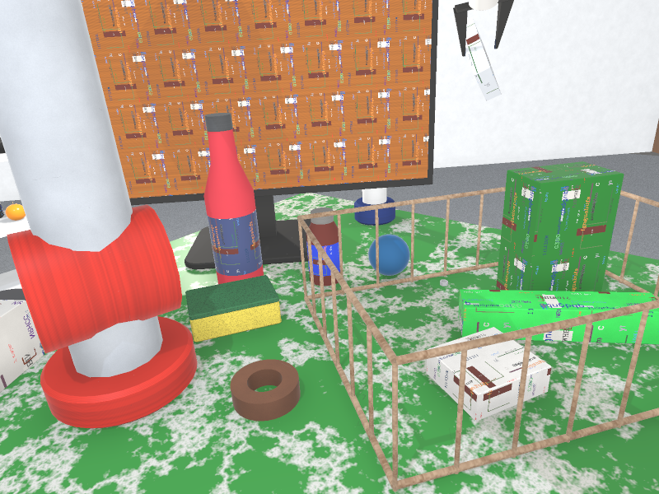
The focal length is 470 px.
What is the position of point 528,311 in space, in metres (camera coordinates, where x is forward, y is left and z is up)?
(0.483, -0.203, -0.066)

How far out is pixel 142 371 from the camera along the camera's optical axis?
0.426 m

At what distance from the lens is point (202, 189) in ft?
2.426

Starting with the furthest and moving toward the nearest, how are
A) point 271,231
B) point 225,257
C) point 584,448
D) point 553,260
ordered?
point 271,231 → point 225,257 → point 553,260 → point 584,448

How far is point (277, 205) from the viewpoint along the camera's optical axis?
3.203 ft

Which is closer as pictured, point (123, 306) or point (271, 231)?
point (123, 306)

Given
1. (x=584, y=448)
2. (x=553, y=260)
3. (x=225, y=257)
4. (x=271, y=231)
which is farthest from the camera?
(x=271, y=231)

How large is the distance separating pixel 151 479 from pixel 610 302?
458 mm

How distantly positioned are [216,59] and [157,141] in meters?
0.149

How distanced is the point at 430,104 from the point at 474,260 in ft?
0.797

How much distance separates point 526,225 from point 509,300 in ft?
0.275

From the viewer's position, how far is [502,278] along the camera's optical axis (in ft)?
1.878

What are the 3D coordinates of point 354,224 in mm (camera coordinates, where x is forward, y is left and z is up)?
(848, -45, 41)

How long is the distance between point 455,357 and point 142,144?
0.545m

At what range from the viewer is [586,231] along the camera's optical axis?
510 mm

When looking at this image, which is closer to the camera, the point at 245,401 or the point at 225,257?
the point at 245,401

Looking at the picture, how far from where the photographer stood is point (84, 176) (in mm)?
368

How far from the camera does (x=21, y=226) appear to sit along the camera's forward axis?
1.609 m

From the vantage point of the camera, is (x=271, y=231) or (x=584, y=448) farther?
(x=271, y=231)

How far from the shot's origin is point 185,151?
0.715 m

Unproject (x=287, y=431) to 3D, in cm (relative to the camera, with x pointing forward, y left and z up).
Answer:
(39.7, 3.6, -15.5)

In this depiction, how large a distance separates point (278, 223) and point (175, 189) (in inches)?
7.51

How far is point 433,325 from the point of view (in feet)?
1.747
